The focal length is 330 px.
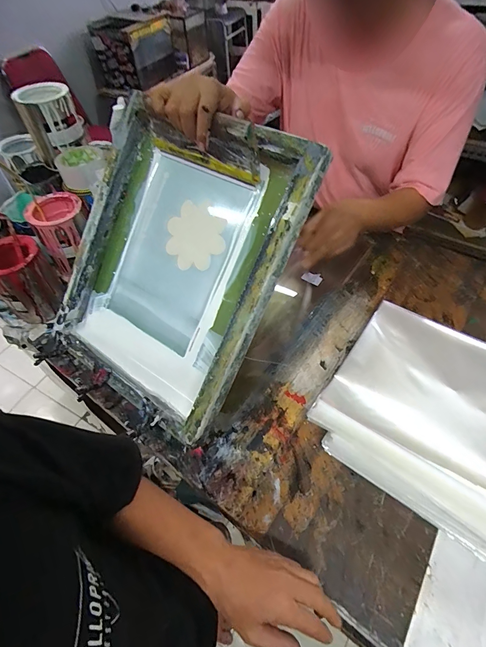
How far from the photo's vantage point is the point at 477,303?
69.9 centimetres

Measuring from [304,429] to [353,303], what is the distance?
305 mm

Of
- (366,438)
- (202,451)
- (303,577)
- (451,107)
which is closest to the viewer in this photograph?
(303,577)

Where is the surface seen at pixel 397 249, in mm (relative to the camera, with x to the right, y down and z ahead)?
(376, -181, 809)

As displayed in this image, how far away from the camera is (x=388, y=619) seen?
1.339ft

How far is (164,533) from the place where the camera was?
0.37m

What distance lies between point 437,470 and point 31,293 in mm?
748

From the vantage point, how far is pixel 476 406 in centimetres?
50.0

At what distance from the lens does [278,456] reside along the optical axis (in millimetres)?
527

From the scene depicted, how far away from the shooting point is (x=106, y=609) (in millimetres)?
227

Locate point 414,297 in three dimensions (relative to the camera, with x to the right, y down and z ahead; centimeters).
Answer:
(36.7, -5.5, 71.4)

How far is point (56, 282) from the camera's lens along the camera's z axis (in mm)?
743

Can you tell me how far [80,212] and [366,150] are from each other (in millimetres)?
627

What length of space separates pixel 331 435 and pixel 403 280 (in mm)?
428

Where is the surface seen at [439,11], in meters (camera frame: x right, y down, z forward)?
(0.331, -0.527, 0.562)

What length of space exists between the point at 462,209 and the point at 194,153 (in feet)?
4.90

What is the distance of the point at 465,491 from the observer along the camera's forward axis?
41.8 cm

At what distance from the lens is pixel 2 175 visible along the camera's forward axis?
1.80m

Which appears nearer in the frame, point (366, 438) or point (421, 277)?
point (366, 438)

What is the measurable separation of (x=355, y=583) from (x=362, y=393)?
0.25m

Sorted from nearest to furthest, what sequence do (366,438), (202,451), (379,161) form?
(366,438) < (202,451) < (379,161)

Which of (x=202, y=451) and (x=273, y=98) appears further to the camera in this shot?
(x=273, y=98)

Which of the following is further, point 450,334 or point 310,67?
point 310,67
